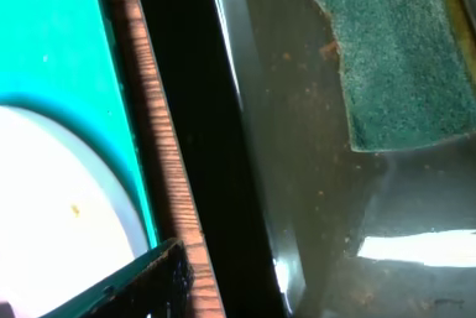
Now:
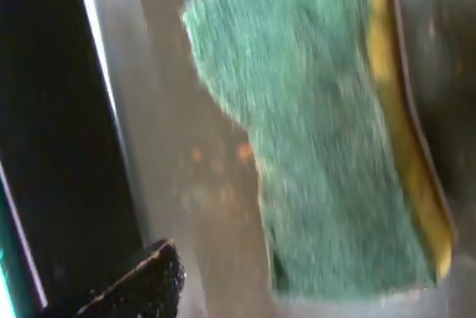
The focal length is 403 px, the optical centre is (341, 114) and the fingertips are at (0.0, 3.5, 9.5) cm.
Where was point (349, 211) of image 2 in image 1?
[414, 67]
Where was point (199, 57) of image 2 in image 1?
out of view
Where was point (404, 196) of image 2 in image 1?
[458, 55]
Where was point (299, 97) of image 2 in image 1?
out of view
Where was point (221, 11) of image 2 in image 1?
out of view
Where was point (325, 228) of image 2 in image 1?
[395, 83]
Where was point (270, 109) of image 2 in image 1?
out of view
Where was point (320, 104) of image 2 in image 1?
out of view
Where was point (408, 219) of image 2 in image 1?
[462, 73]
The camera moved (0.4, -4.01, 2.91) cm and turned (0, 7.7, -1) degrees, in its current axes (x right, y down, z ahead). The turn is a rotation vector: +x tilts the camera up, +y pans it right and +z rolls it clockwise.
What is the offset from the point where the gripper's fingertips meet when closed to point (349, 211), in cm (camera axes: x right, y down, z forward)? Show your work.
Same point in image 1: (414, 67)
Lens distortion: small
Corrected for the turn = (414, 67) rotated by (0, -7.7, 1) degrees = (360, 69)
Disparity in y = 69 − 211 = -142 px
Pixels from centre = 69 − 114 = -45 px
Depth = (focal length × move down − pixels from centre × move ahead) / disparity = (403 × (-4.01) − (-45) × 2.91) / (-142) = (-1616.03 − (-130.95)) / (-142) = -1485.08 / (-142) = 10.5 cm
Right of the camera = (x − centre x) × depth / focal length = (349 − 341) × 10.5 / 403 = 0.2 cm
Down from the camera = (y − centre y) × depth / focal length = (211 − 114) × 10.5 / 403 = 2.5 cm
Offset = (right, down, depth) − fingertips = (0.2, 2.5, 10.5) − (0.0, 3.5, 9.5) = (0.2, -1.0, 1.0) cm
Would the fingertips close on that exact spot? maybe
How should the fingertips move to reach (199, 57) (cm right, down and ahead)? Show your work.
Same point in image 1: out of view, so can't triangulate
Depth by eye ≈ 10.3 cm
Right of the camera = (x − centre x) × depth / focal length = (199 − 341) × 10.3 / 403 = -3.6 cm
Down from the camera = (y − centre y) × depth / focal length = (57 − 114) × 10.3 / 403 = -1.5 cm
Offset = (right, down, depth) − fingertips = (-3.6, -1.5, 10.3) − (0.0, 3.5, 9.5) = (-3.6, -5.0, 0.8) cm
Would the fingertips close on that exact spot? no
